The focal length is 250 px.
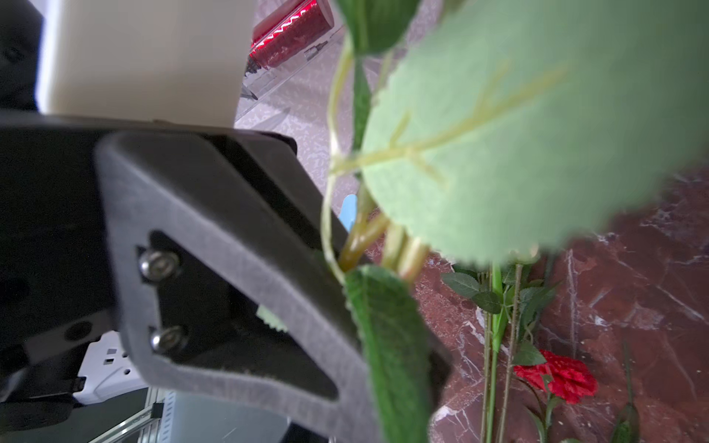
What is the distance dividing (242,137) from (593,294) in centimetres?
44.5

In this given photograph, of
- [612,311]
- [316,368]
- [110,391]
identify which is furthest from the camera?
[612,311]

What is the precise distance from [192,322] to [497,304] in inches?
14.28

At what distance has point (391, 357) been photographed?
1.57 inches

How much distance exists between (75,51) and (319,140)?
0.482 meters

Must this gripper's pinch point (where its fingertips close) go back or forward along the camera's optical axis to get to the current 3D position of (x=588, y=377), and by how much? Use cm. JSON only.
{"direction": "forward", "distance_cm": 17.4}

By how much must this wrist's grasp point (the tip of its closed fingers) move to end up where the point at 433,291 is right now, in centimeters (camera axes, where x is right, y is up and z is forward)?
(14.8, -5.7, 32.9)

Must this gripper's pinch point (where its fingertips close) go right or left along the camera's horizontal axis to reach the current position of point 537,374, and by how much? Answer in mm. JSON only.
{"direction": "right", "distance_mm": 216}

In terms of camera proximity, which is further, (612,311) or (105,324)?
(612,311)

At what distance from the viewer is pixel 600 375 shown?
11.39 inches

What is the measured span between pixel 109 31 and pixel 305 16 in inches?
11.74

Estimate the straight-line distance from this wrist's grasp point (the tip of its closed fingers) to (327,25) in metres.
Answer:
0.352

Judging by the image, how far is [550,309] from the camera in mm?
337

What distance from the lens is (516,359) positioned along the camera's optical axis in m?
0.270

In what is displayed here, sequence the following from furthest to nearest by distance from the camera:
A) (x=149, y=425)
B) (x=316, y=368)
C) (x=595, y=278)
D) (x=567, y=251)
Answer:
(x=149, y=425) > (x=567, y=251) > (x=595, y=278) > (x=316, y=368)

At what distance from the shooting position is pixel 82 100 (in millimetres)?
66

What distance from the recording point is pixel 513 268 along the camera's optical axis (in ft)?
1.107

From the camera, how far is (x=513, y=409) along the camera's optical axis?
0.311 metres

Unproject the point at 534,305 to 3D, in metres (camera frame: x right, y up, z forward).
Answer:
(0.235, -0.095, 0.309)

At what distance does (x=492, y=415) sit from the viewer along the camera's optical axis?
1.007 ft

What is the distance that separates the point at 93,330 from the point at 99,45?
0.238 ft

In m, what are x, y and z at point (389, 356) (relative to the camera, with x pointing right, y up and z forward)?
(0.007, -0.020, 0.040)

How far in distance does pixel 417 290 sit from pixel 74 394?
1.461 ft

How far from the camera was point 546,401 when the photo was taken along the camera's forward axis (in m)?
0.299

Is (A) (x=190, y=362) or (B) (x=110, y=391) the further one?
(B) (x=110, y=391)

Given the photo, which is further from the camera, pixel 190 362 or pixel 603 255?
pixel 603 255

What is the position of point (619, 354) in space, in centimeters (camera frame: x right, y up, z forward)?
(31.8, -14.3, 28.9)
